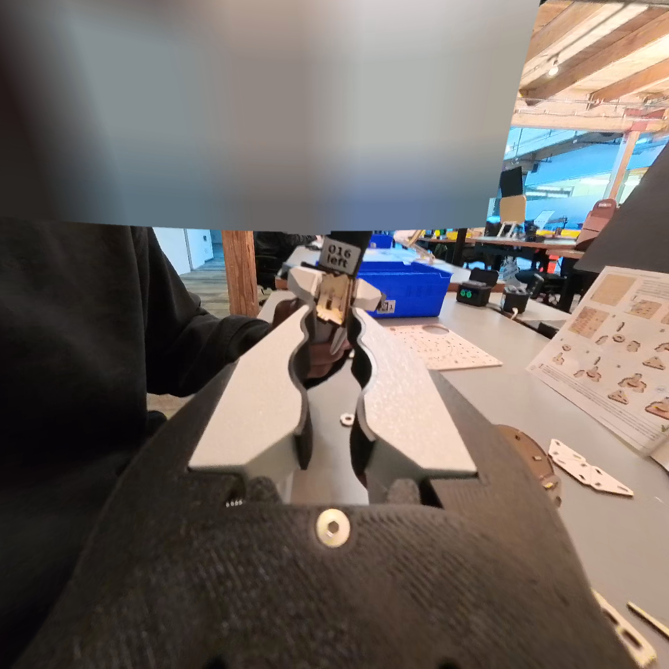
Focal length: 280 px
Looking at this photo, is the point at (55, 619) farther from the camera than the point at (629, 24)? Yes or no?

No.

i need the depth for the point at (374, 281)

58.2 cm.

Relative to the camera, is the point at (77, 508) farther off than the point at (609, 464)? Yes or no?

No.

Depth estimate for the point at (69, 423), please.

20.6 cm.

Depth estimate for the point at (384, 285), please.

59.0 cm.

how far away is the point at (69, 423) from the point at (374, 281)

49.9 cm.

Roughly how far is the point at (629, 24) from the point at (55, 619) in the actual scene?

666.8 cm.

